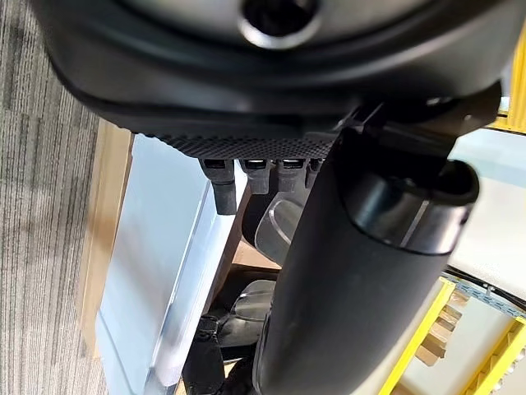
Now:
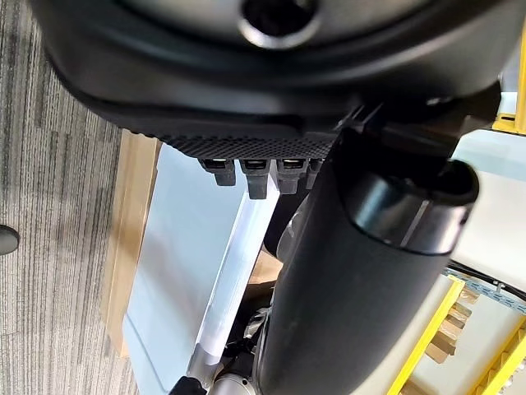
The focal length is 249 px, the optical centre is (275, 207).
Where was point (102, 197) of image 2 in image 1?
[77, 187]
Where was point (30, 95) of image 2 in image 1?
[0, 74]
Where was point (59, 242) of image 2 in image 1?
[30, 234]
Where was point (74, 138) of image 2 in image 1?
[47, 123]
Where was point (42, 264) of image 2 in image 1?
[11, 257]
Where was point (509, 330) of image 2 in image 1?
[498, 333]
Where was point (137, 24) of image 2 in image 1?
on the gripper
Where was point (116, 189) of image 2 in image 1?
[92, 179]
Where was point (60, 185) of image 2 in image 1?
[31, 173]
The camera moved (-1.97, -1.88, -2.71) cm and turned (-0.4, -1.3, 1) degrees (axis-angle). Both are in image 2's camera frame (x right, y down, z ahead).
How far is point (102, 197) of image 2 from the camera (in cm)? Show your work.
Same point in image 1: (77, 187)
Lens distortion: small
With the camera's turn undone = (77, 187) rotated by (0.4, 1.3, -1) degrees = (86, 189)
Disparity in x = 86 − 102 = -16 px
Pixels from centre = 86 − 275 = -189 px
Depth = (focal length × move right − pixels from centre × move ahead) / disparity = (249 × (-1.97) − (-189) × (-2.71)) / (-16) = (-490.53 − 512.19) / (-16) = -1002.72 / (-16) = 62.7 cm
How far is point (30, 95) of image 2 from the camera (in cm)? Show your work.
Same point in image 1: (0, 74)
Lens distortion: too large to triangulate
Estimated depth ≈ 47.2 cm
